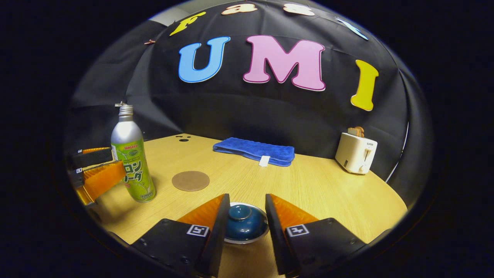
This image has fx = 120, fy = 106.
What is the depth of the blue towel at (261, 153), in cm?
53.1
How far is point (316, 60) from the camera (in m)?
0.372
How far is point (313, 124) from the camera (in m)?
0.523
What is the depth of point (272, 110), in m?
0.552
